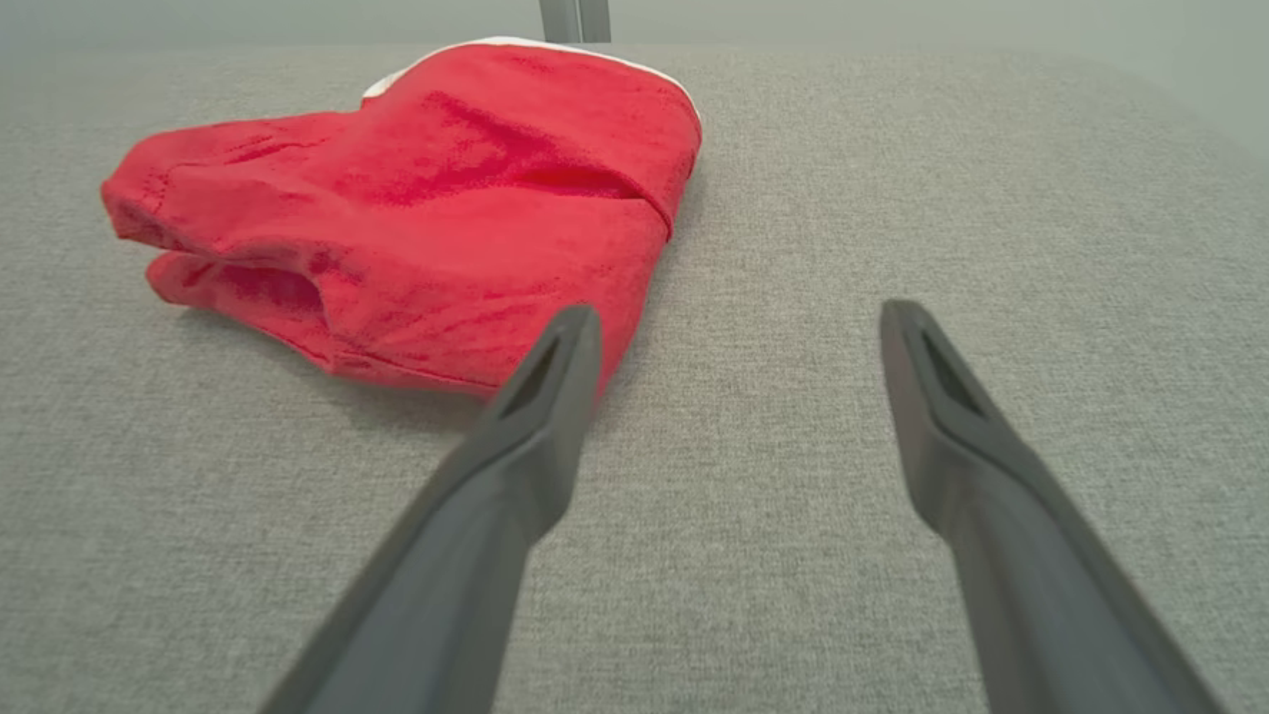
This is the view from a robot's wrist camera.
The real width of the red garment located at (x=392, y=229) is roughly 17.3 cm.
